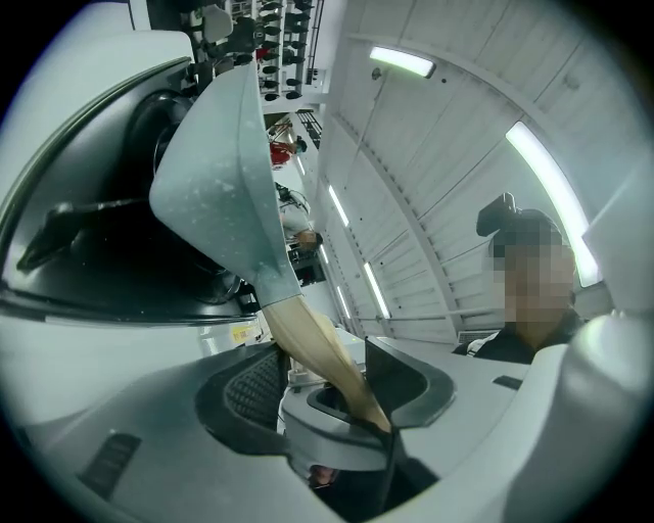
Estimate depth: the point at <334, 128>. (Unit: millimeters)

Around 3197 mm

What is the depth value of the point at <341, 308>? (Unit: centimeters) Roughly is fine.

Around 472 cm

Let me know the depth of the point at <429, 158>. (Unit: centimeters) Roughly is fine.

Around 157 cm

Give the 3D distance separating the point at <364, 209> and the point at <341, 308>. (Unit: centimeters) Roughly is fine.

Around 301 cm

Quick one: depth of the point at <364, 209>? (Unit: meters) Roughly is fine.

Around 3.38 m

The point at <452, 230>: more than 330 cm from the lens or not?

No

